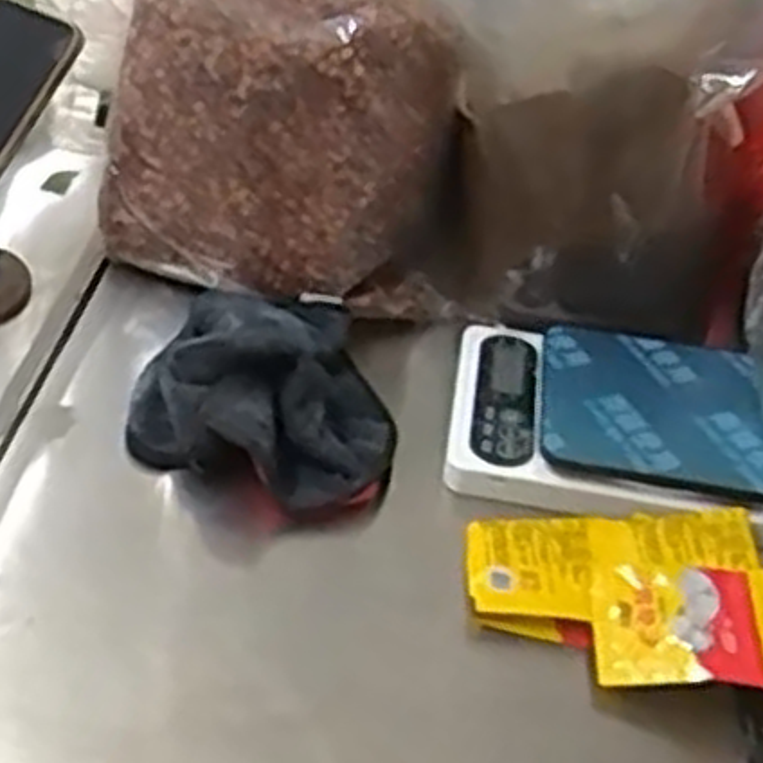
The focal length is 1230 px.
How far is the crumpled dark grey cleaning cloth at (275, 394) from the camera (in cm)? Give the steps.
Endpoints: (125, 429), (396, 429)
Actual size ≈ 15.3 cm
Apparent size = 396 - 125 = 271 px
Distance from the camera = focal length × actual size / apparent size = 1230 × 15.3 / 271 = 69.4 cm
